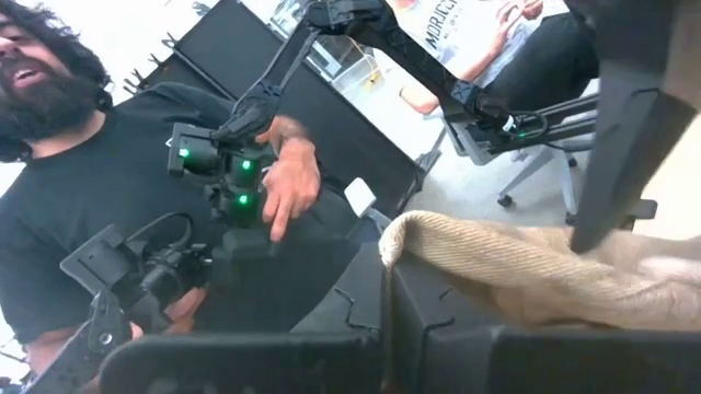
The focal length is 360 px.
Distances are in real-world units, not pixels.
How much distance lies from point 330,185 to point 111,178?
1.09m

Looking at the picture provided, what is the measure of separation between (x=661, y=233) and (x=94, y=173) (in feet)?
2.77

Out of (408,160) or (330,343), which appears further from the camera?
(408,160)

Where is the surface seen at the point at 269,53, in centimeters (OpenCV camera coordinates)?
(-45.8, -87.1, 209.6)

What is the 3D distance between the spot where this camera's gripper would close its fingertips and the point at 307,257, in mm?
699

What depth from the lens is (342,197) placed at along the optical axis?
62.69 inches

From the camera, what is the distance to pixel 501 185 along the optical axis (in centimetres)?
192.5

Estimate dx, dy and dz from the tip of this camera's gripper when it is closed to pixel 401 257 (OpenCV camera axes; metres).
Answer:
(0.004, -0.003, -0.016)

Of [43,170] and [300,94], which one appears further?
[300,94]

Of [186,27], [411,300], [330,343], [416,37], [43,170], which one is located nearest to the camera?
[330,343]

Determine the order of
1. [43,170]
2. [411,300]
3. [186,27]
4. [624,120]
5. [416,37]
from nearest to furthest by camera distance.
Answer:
[411,300]
[624,120]
[43,170]
[416,37]
[186,27]

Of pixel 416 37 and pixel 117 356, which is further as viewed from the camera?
pixel 416 37

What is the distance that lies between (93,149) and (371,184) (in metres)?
1.87

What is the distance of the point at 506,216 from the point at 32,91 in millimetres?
1784

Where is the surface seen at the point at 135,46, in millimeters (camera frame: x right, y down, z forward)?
(-1169, -846, 1937)

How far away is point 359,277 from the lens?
80 mm

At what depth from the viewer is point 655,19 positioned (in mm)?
87

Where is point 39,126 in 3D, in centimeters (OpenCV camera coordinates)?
(-52.2, -12.5, 59.6)

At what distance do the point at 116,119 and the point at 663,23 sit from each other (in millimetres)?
784

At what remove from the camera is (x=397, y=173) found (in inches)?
100.20

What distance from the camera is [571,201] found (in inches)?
58.92

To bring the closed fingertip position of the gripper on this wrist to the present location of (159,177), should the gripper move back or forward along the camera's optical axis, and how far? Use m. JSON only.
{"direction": "forward", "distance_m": 0.544}

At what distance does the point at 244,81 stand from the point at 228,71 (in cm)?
9.9

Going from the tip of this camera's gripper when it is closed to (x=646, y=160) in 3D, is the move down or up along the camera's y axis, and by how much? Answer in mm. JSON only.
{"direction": "up", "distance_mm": 30}

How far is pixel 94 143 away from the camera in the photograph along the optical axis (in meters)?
0.64

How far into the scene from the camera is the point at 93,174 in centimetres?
61.8

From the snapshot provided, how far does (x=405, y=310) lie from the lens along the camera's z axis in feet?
0.25
